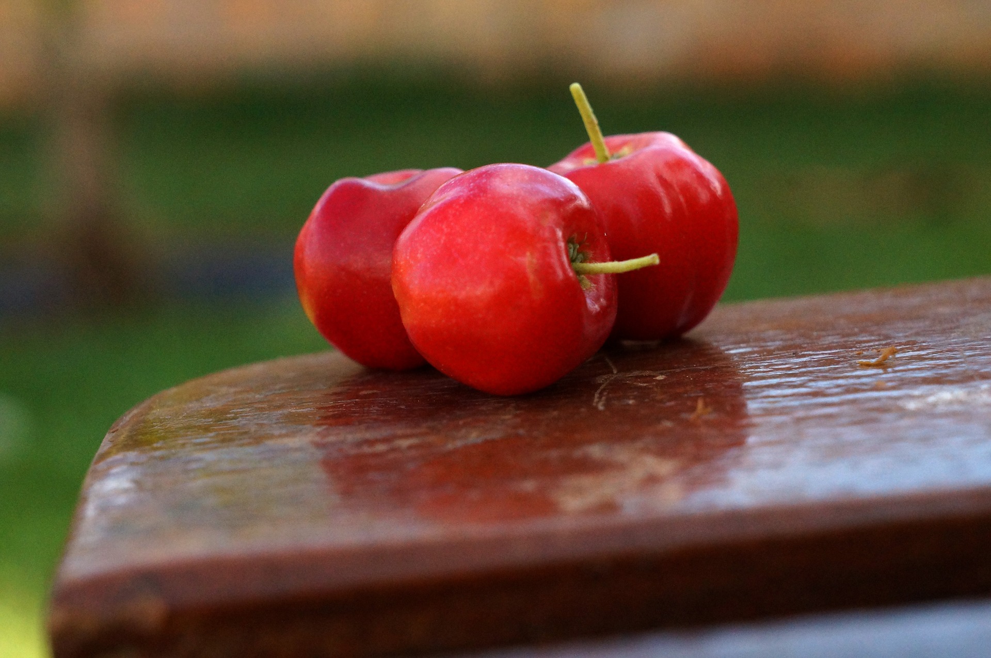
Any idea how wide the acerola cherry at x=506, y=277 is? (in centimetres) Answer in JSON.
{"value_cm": 2.1}
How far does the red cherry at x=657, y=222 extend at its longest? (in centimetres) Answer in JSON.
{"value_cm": 2.8}
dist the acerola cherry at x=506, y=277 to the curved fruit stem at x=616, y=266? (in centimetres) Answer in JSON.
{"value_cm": 1.1}
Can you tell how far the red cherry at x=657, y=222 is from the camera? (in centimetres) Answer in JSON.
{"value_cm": 16.8}
